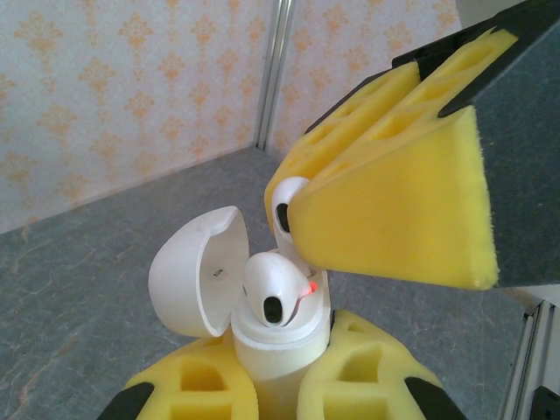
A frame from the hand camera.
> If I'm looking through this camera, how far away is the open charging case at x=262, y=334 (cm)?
I'd say 6.7cm.
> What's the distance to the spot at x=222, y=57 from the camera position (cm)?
72.1cm, roughly.
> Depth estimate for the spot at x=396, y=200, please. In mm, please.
It's about 63mm away.
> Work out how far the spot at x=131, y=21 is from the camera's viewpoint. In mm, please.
Close to 545mm.
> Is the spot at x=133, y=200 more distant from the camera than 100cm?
No.
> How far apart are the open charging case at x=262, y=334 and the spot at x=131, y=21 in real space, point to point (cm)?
Looks like 62.2cm.
